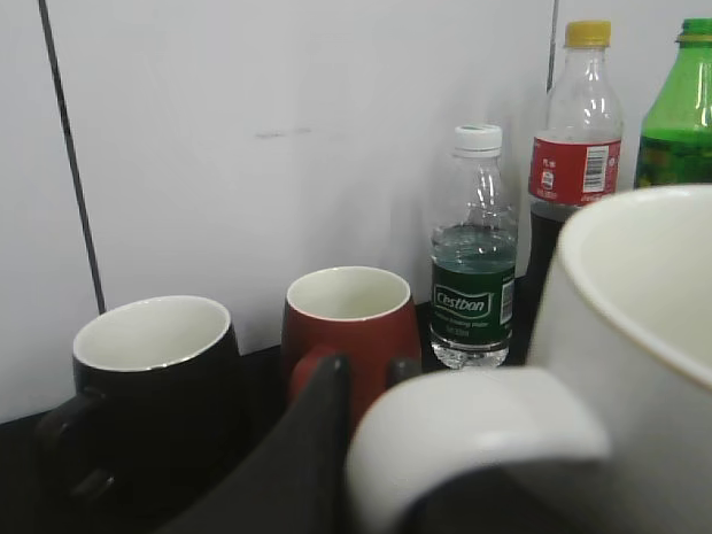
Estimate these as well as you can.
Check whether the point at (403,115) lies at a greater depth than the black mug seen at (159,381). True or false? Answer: True
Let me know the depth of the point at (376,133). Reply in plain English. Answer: The camera is 39.5 cm from the point at (376,133).
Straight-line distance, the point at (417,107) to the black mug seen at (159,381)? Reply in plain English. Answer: ~25.9 cm
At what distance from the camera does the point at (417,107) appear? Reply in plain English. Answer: I'd say 40.3 cm.
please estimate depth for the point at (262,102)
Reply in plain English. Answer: About 35.2 cm.
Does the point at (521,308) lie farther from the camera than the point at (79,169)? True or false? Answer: True
